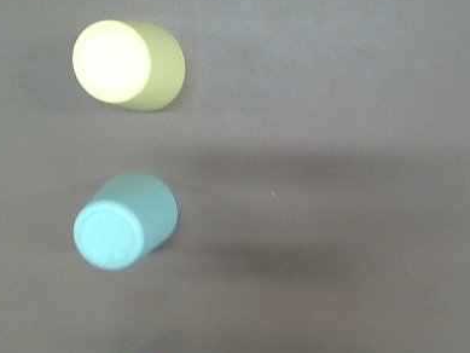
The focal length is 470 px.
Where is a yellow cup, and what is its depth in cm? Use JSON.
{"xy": [129, 63], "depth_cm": 32.8}
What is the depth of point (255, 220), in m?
0.442
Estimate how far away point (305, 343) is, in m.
0.475
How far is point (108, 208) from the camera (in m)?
0.356
